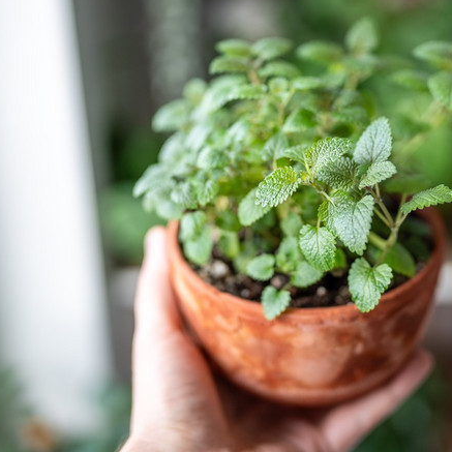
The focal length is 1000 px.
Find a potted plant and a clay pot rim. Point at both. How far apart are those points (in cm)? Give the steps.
Potted plant: at (308, 206), depth ≈ 46.2 cm
Clay pot rim: at (322, 309), depth ≈ 43.9 cm
Gap in the image plane ≈ 4.5 cm
Depth gap = 46.2 − 43.9 = 2.3 cm
Straight-line distance = √(gap in the image plane² + depth gap²) = √(4.5² + 2.3²) = 5.1 cm
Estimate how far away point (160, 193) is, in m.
0.454
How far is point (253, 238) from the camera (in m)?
0.481
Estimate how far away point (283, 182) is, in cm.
40.9
